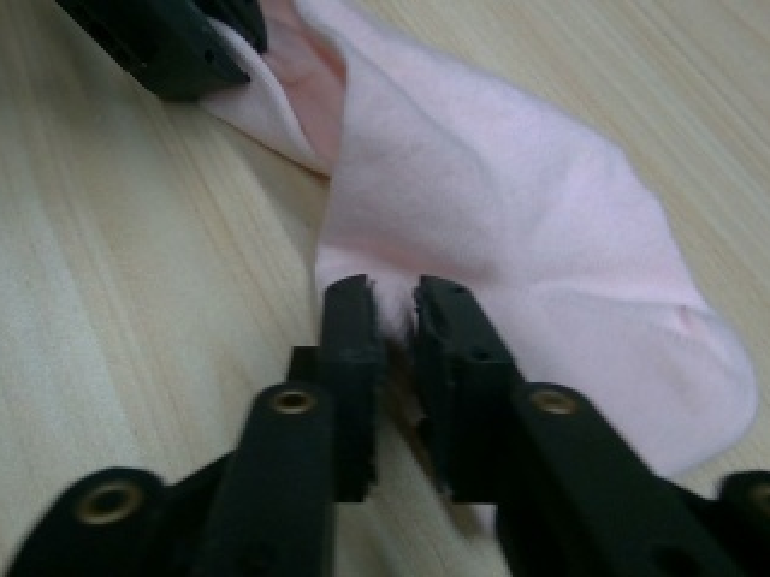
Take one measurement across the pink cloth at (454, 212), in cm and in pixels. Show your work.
True size ~ 13.5 cm
Edge pixels: (223, 93), (750, 364)
Size in the image = sqrt((750 - 223)**2 + (364 - 93)**2) = 593 px
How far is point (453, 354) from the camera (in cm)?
7.4
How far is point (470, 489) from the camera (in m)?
0.075
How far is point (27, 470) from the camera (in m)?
0.101
